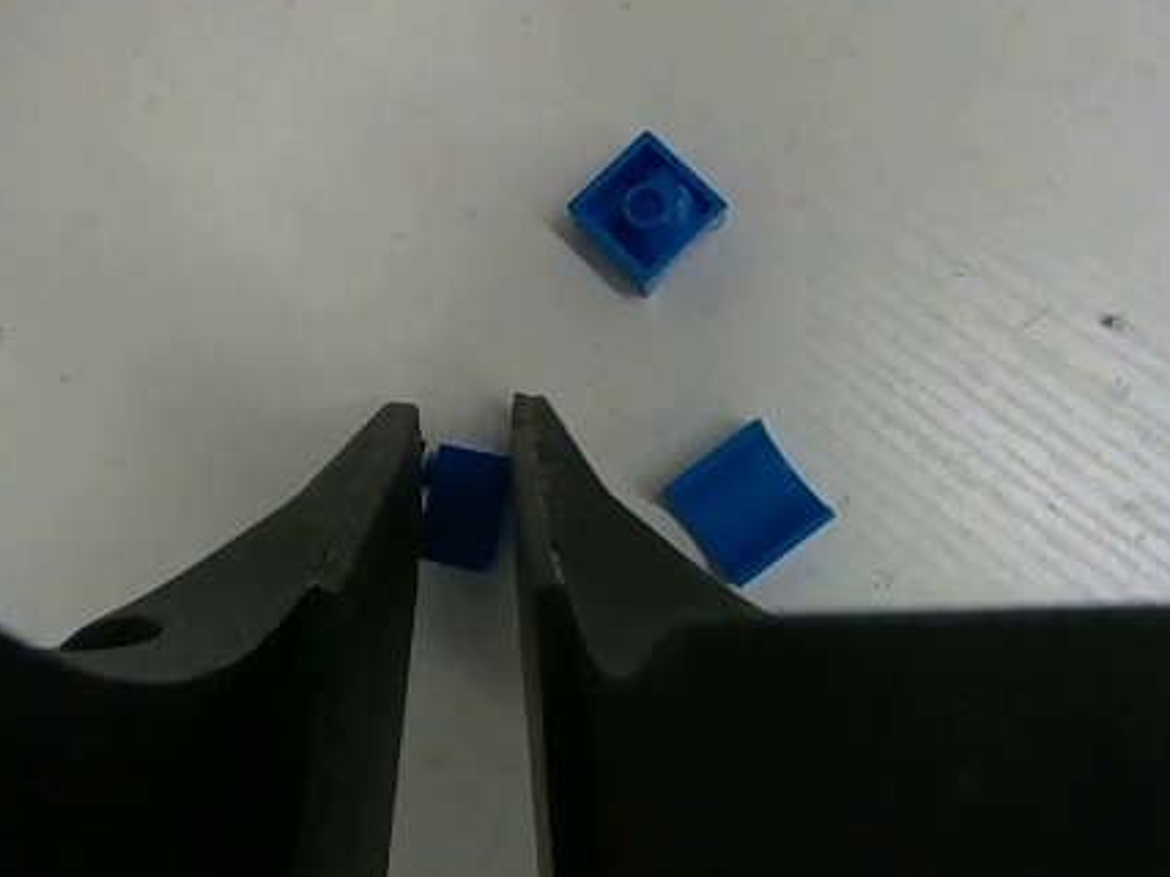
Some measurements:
Side to side, the width of the tiny blue brick at (648, 206) is about 0.7 inches.
The camera is separated from the tiny blue brick at (648, 206) by 5.9 inches.
